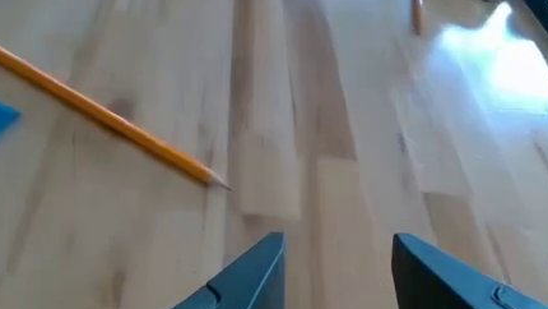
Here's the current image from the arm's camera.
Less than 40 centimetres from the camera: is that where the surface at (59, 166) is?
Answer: yep
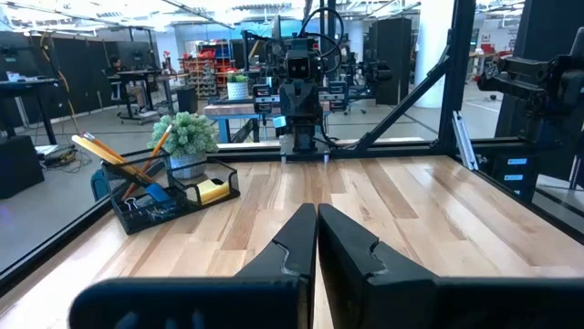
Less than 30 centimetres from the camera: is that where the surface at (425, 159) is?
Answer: nope
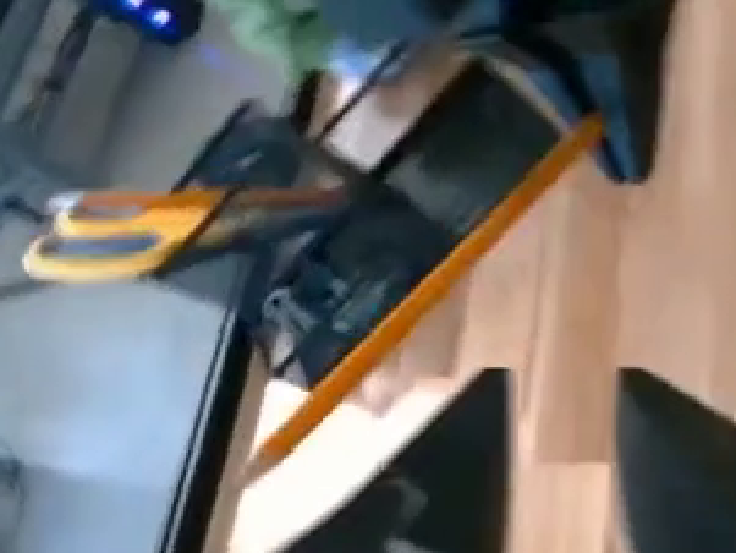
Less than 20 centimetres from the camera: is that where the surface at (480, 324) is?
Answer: nope
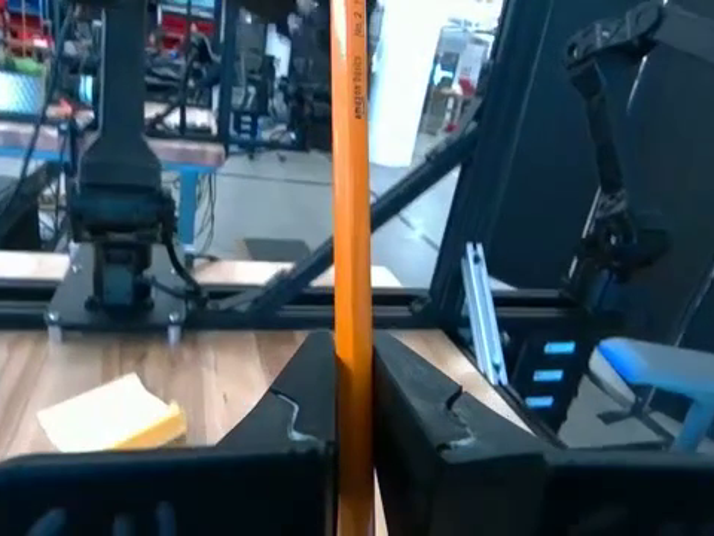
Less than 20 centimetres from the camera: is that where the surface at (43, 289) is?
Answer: nope
